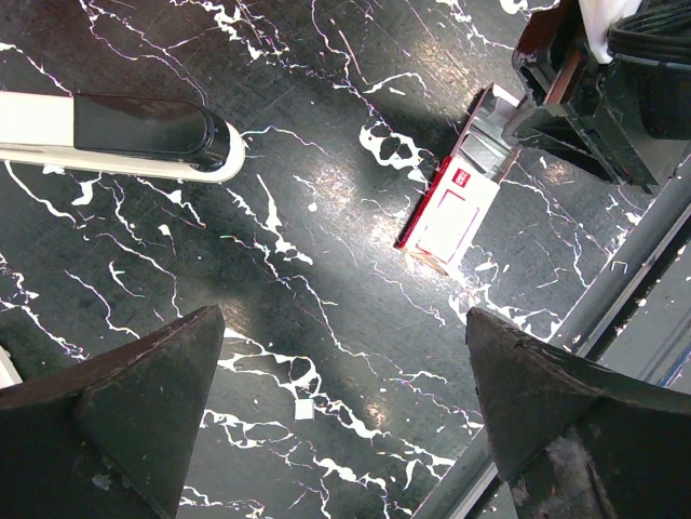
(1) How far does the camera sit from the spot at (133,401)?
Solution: Roughly 0.089 m.
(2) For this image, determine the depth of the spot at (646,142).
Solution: Roughly 0.163 m.
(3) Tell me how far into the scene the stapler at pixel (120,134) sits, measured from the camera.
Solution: Roughly 0.192 m.
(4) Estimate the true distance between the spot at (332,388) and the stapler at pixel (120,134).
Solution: Roughly 0.195 m.
